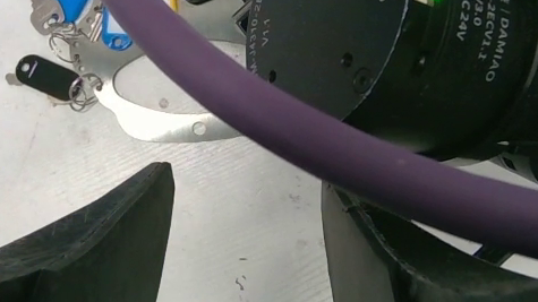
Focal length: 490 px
- lateral correction for the bare silver key seen at <43, 20>: left
- TCP approach offset of the bare silver key seen at <43, 20>: 18.6 cm
